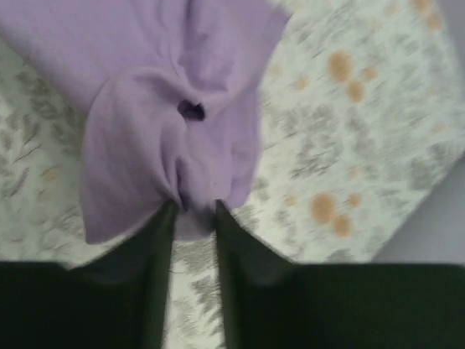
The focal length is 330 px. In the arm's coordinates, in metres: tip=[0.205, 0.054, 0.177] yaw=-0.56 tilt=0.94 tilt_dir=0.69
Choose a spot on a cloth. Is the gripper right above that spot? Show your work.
Cloth: at (158, 47)
Where the gripper would land: (194, 207)
Offset right in the picture ≈ 0.019 m, ignoring height (the point only appears left of the landing spot because of the viewpoint)
Offset up in the picture ≈ 0.117 m
Picture right, in the arm's axes = (cos(yaw), sin(yaw)) = (cos(-0.56), sin(-0.56)) = (0.847, -0.531)
Picture up, in the arm's axes = (-sin(yaw), cos(yaw)) = (0.531, 0.847)
Move = offset right × picture right + offset up × picture up = 0.019 × (0.847, -0.531) + 0.117 × (0.531, 0.847) = (0.078, 0.089) m
New position = tip + move = (0.205, 0.054) + (0.078, 0.089) = (0.283, 0.143) m
Distance to move = √(0.078² + 0.089²) = 0.118 m
Lined up (within 0.02 m)? 0.118 ≥ 0.02, so no
